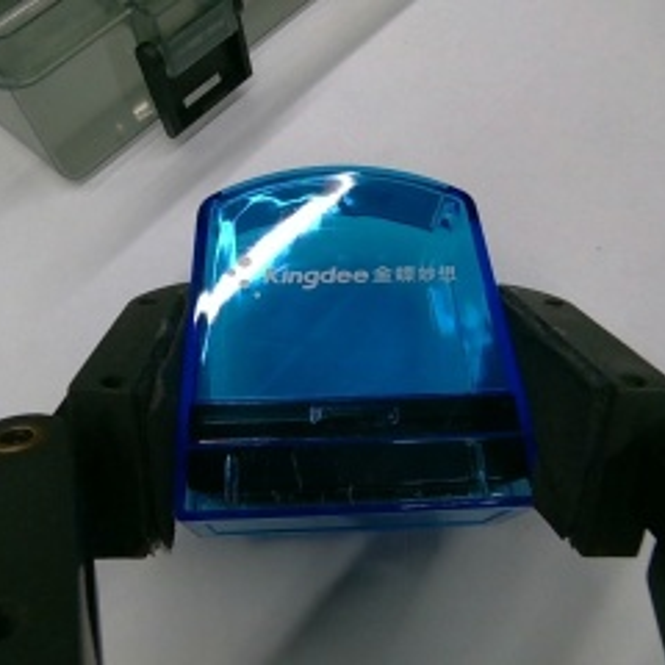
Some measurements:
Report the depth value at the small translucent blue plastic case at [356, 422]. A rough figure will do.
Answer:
8 centimetres
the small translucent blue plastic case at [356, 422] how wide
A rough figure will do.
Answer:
5 centimetres
